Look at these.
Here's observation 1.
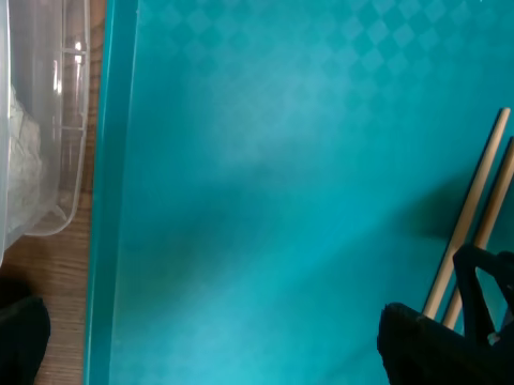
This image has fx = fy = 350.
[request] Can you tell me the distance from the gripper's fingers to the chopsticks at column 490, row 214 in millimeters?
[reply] 252 mm.
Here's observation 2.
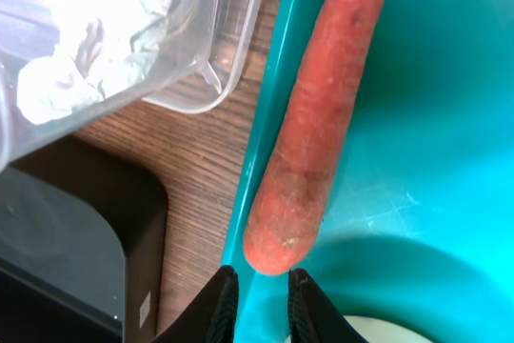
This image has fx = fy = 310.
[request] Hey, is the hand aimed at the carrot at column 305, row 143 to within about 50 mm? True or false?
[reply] True.
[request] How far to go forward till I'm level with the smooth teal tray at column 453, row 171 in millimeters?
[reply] 29 mm.
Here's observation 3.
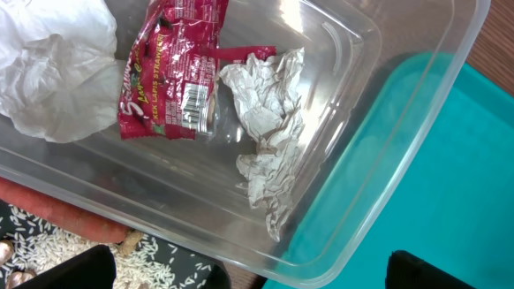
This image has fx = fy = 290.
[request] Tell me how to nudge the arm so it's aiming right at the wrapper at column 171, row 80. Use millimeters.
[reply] 56 mm to the left, 34 mm up.
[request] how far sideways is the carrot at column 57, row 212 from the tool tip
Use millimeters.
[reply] 139 mm to the left.
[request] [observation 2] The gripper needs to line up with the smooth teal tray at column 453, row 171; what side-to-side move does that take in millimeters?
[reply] 69 mm to the right.
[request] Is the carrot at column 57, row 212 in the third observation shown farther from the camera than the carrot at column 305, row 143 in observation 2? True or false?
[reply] True.
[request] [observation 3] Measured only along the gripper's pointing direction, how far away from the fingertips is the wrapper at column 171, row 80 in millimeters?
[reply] 133 mm.
